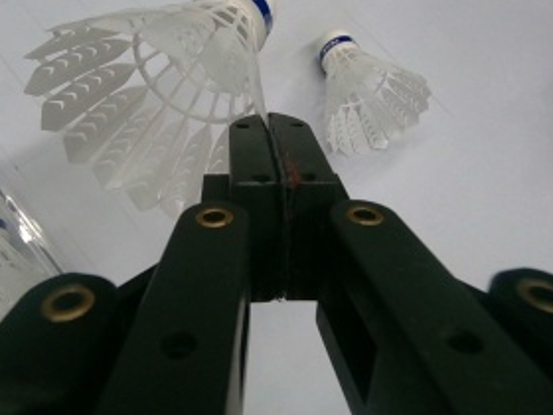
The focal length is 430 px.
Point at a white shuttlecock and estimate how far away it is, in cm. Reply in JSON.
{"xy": [378, 93], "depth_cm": 26.9}
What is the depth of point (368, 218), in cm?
8.1
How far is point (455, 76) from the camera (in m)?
0.307
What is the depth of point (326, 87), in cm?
26.4
